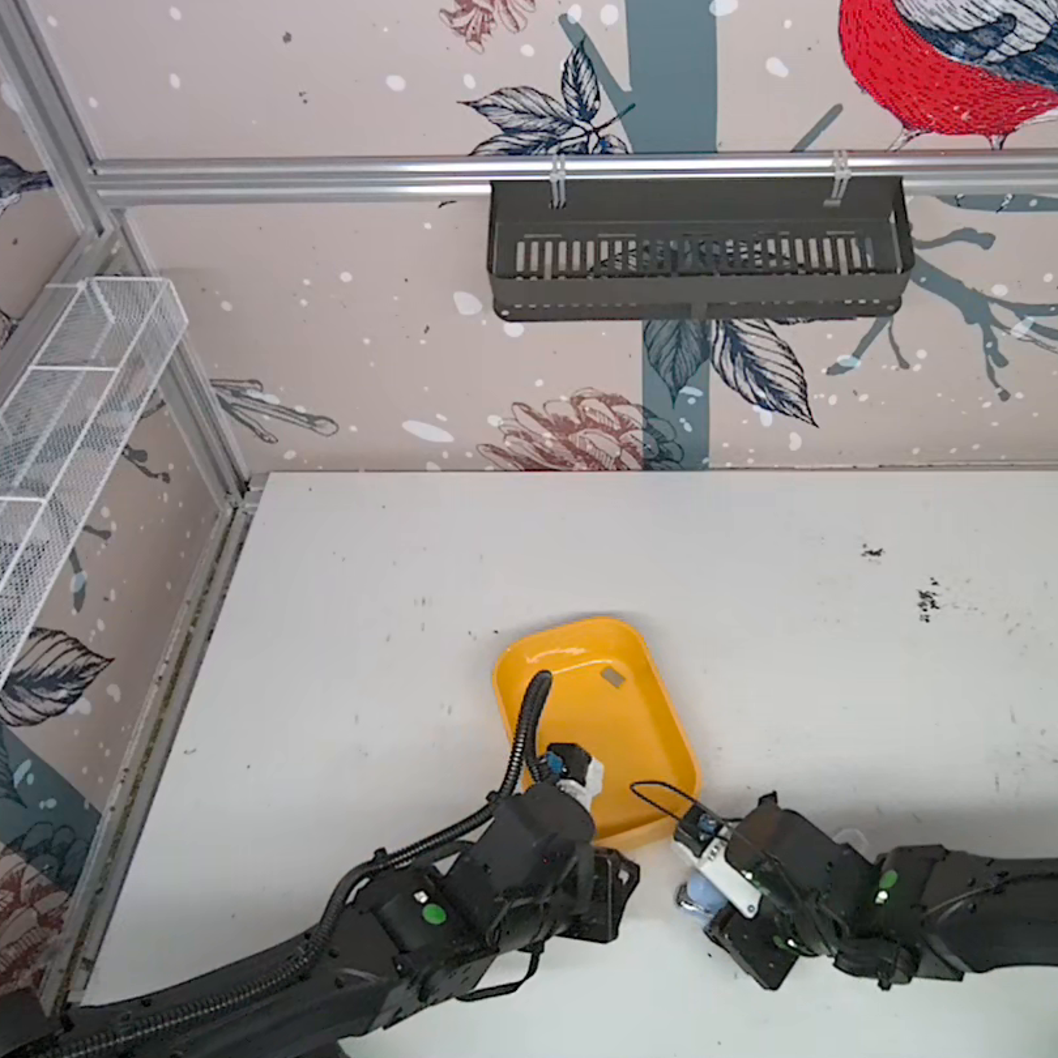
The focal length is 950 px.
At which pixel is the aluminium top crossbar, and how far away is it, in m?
(68, 176), 0.926 m
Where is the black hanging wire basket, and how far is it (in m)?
(695, 250), 1.058 m
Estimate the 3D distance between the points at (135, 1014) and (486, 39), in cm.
82.4
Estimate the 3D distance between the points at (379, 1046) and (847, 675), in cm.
59.0
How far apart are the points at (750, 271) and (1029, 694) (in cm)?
55.9
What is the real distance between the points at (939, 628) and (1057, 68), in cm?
57.7
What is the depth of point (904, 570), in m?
1.134
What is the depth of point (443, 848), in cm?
65.3
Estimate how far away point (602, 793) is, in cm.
77.8
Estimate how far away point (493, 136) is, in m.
0.948
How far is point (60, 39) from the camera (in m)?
0.871
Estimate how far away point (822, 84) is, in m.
0.905
